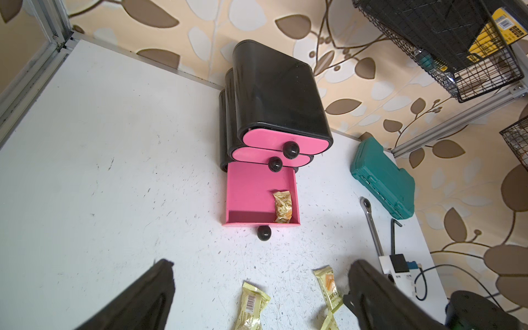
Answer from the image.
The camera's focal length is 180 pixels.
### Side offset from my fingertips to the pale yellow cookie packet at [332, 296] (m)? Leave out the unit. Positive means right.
0.156

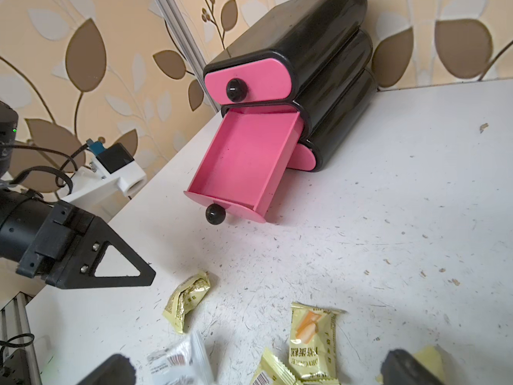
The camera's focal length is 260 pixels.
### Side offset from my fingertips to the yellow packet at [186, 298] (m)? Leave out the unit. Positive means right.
-0.091

